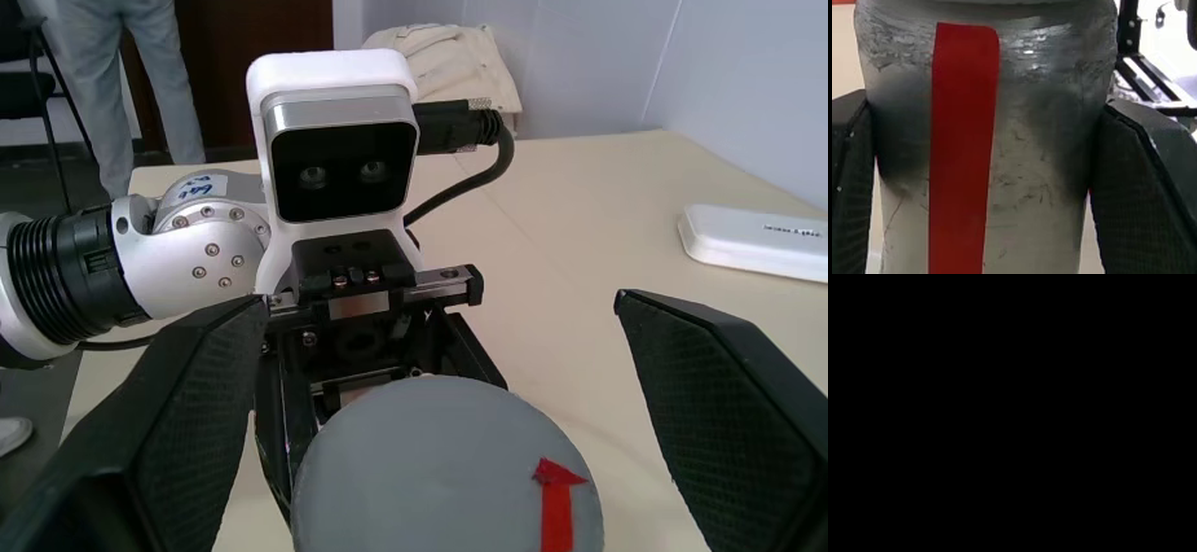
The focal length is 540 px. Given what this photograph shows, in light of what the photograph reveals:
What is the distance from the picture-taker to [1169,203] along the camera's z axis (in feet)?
0.230

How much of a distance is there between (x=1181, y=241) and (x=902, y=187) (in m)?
0.044

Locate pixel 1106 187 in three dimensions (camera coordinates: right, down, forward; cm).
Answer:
(1.5, 0.8, 9.4)

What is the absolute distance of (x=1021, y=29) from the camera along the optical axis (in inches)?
2.92

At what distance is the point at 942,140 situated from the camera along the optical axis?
0.081 m

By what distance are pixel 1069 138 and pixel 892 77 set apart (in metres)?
0.029

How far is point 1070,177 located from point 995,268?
0.020 m

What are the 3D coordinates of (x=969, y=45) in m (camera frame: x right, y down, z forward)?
(-0.006, -0.013, 0.074)

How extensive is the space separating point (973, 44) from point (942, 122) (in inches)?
0.52

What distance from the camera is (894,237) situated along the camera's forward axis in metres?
0.097

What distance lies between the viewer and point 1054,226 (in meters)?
0.094

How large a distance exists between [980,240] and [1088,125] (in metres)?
0.025

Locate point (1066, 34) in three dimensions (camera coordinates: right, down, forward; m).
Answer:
(0.007, -0.015, 0.077)

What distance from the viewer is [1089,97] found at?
0.086 meters

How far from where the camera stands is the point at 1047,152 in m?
0.085

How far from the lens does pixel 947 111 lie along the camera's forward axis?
0.078 m

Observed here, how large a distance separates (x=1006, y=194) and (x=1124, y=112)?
0.90 inches

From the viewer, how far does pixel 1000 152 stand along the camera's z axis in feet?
0.268
